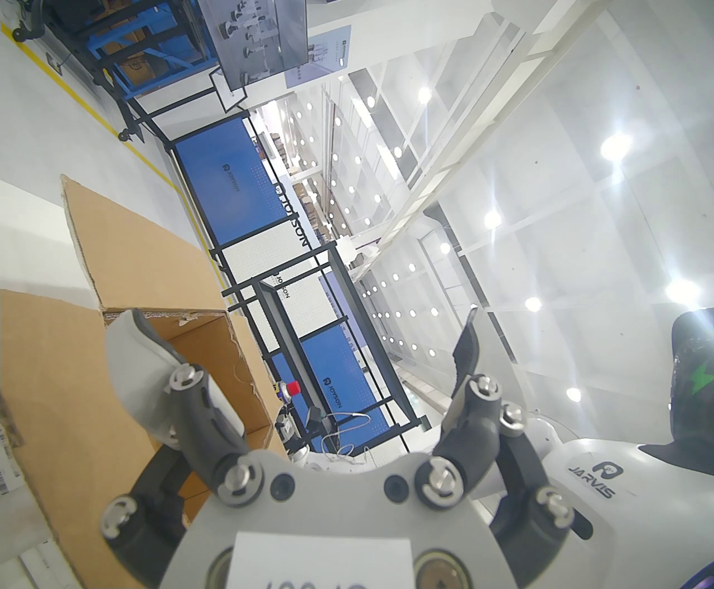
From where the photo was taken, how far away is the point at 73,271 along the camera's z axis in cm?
38.0

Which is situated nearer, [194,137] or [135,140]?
[135,140]

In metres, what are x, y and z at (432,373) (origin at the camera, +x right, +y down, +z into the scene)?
(2.313, 1.896, 6.771)

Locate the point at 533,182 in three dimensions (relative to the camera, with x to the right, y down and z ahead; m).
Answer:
(2.970, -1.814, 3.979)

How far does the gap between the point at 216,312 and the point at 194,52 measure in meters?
3.24

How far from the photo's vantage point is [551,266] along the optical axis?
13.863 feet

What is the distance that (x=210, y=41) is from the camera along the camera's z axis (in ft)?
6.86

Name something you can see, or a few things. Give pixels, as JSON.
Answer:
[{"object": "box", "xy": [83, 334]}]

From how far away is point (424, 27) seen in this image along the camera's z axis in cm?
301.9

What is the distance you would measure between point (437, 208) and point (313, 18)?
4187mm

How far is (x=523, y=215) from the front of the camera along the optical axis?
4292mm

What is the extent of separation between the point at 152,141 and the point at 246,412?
3.62 meters

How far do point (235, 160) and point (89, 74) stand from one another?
1544mm

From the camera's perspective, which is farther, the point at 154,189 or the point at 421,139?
the point at 421,139

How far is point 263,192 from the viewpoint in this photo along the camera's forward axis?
329.6 cm

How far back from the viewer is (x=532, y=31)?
2.63 meters

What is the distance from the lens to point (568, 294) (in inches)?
163.56

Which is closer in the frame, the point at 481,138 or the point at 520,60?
the point at 520,60
